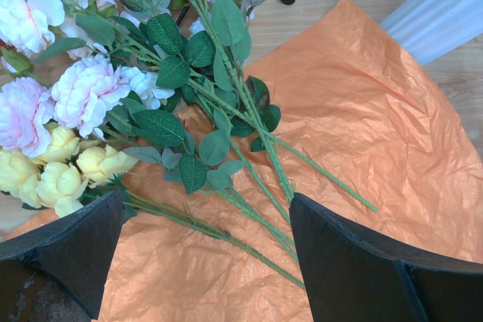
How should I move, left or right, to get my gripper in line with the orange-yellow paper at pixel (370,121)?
right
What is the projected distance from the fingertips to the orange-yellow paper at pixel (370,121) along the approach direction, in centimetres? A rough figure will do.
19 cm
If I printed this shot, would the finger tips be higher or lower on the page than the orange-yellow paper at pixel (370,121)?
lower
